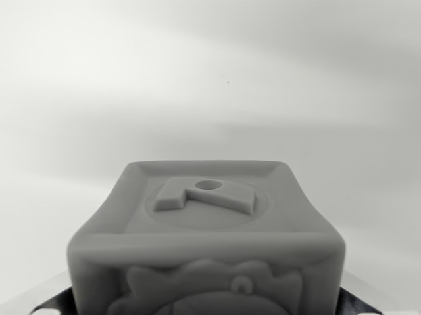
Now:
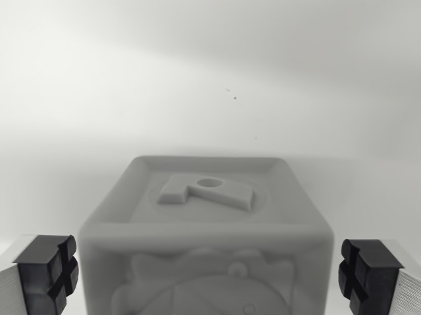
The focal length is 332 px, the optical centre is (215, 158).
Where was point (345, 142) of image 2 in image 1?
[305, 114]
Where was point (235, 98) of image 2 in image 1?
[228, 82]
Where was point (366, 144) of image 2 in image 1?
[319, 115]
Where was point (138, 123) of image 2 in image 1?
[160, 100]
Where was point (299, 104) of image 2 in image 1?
[272, 87]
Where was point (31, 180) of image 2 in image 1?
[84, 141]
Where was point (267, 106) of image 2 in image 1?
[250, 88]
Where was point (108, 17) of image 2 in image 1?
[141, 27]
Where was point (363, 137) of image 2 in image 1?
[317, 110]
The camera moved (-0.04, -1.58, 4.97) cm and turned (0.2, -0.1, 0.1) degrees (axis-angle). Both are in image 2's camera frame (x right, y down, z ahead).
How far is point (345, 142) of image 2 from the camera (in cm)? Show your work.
Match in image 1: (305, 114)
Lens distortion: small
Corrected for the turn = (305, 114) rotated by (-0.2, 0.1, -0.1) degrees = (306, 115)
Parallax in x = 306 - 345 = -39 px
Pixels from centre = 306 - 215 = 91 px
Depth = (focal length · move right - pixels from centre · move ahead) / parallax = (332 · (-0.04) - 91 · 4.97) / (-39) = (-13.28 - 452.27) / (-39) = -465.55 / (-39) = 11.9 cm
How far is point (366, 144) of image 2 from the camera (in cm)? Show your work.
Match in image 1: (319, 115)
Lens distortion: small
Corrected for the turn = (319, 115) rotated by (-0.2, 0.1, -0.1) degrees = (320, 116)
Parallax in x = 320 - 366 = -46 px
Pixels from centre = 320 - 215 = 105 px
Depth = (focal length · move right - pixels from centre · move ahead) / parallax = (332 · (-0.04) - 105 · 4.97) / (-46) = (-13.28 - 521.85) / (-46) = -535.13 / (-46) = 11.6 cm
